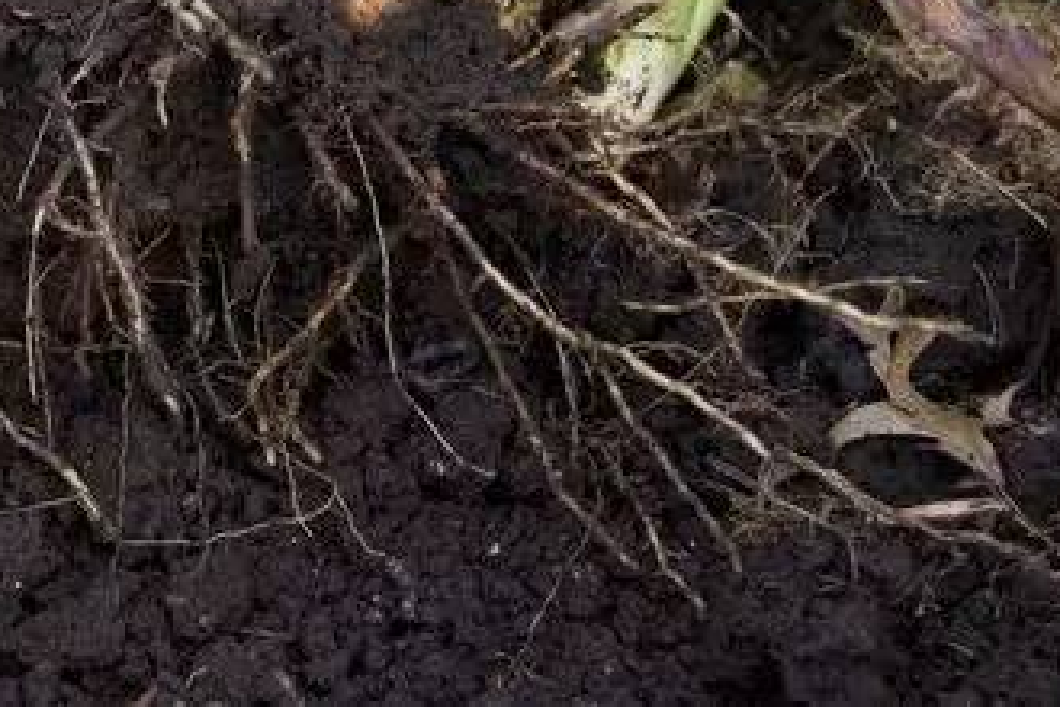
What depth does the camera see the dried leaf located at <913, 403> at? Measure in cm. About 82.8 centimeters from the camera.
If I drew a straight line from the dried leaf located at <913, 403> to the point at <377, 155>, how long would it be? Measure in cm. Roughly 13.2 centimeters in a straight line.
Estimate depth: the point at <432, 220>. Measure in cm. Around 81.7 centimeters.
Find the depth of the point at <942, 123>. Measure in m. Roughly 0.877 meters from the viewpoint.
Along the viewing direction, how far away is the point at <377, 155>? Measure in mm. Roughly 817 millimeters.
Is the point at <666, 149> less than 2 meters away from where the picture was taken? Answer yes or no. yes
